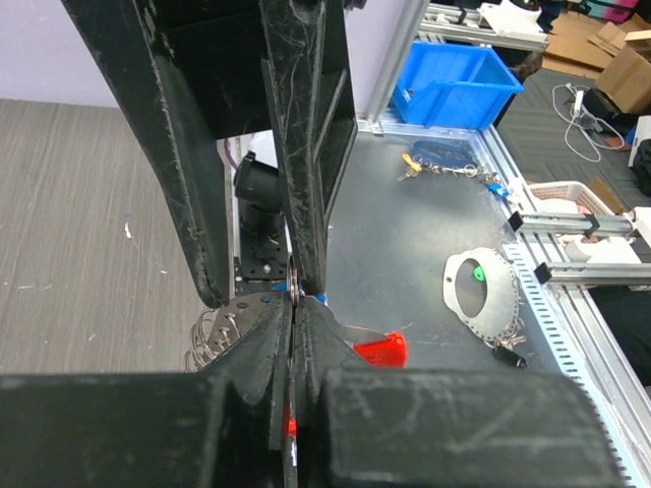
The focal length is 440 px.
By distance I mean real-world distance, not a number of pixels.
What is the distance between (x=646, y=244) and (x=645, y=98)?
104.96 inches

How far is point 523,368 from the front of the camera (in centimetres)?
63.4

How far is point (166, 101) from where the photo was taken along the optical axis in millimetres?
120

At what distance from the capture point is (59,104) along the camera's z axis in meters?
0.746

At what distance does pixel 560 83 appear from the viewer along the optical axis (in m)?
3.283

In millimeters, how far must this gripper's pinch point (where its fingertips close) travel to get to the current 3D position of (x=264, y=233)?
509

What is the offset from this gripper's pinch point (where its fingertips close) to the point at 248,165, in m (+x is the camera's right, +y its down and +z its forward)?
(-0.086, -0.118, 0.403)

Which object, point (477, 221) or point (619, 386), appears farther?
point (477, 221)

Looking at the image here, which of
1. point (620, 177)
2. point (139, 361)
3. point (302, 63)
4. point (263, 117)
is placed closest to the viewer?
point (302, 63)

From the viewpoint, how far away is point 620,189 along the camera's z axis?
258.6 cm

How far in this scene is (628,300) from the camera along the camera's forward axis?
0.797 m

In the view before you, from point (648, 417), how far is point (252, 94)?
0.747 meters

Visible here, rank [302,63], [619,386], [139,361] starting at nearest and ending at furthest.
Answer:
[302,63]
[139,361]
[619,386]

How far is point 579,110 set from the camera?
2997 mm

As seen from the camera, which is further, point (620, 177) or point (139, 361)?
point (620, 177)

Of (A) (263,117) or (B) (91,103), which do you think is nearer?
(A) (263,117)

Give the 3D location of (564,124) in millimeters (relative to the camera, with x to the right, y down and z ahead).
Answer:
(1529, -768, 2912)

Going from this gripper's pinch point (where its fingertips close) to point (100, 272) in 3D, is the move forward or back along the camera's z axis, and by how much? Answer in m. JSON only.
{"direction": "forward", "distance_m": 0.423}

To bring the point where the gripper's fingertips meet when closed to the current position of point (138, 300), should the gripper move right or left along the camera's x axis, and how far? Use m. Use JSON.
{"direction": "left", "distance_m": 0.233}

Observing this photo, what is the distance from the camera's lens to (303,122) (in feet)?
0.394

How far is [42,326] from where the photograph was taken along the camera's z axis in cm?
50.9

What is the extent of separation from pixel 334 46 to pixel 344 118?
1.09 inches

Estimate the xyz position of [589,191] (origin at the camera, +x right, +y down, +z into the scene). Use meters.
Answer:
(1.014, -0.202, 1.749)

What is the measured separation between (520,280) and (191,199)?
72.0 cm

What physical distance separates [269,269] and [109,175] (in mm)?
304

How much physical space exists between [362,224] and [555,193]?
4.461 ft

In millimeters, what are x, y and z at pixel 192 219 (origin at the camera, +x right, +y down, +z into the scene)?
(-39, -7, 125)
